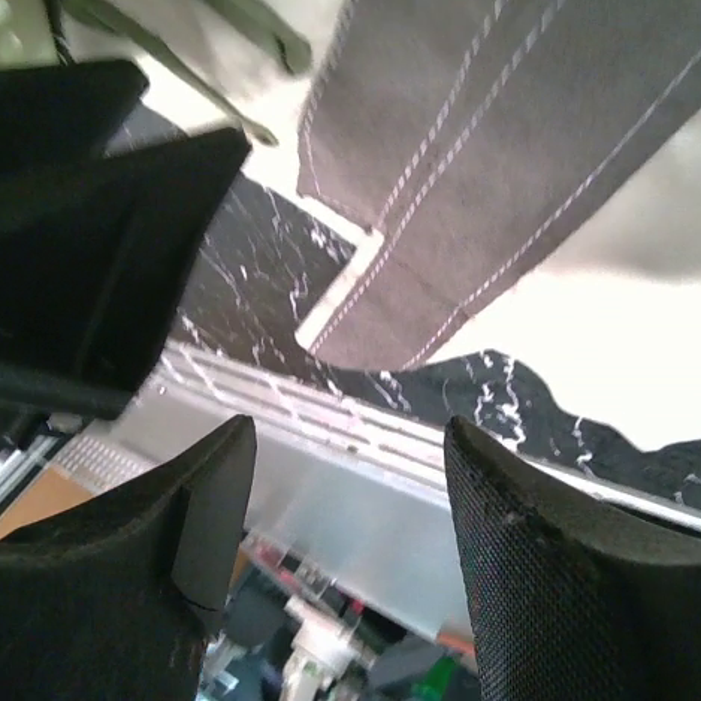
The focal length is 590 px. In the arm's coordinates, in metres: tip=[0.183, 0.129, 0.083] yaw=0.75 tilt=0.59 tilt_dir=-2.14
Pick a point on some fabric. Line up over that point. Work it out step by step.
Fabric: at (476, 118)
Going straight down, the gripper lands at: (466, 267)
Error right in the image: about -0.007 m
Error up in the image: about 0.047 m
Image right, in the arm's axes = (cos(yaw), sin(yaw)) = (cos(0.75), sin(0.75)) = (0.732, 0.682)
Image up, in the arm's axes = (-sin(yaw), cos(yaw)) = (-0.682, 0.732)
Move = error right * image right + error up * image up = -0.007 * (0.732, 0.682) + 0.047 * (-0.682, 0.732) = (-0.037, 0.030) m
Target = tip + move = (0.183, 0.129) + (-0.037, 0.030) = (0.146, 0.159) m
Length of the move = sqrt((-0.037)^2 + 0.030^2) = 0.048 m
Lined up before moving (within 0.02 m)? 0.048 >= 0.02, so no
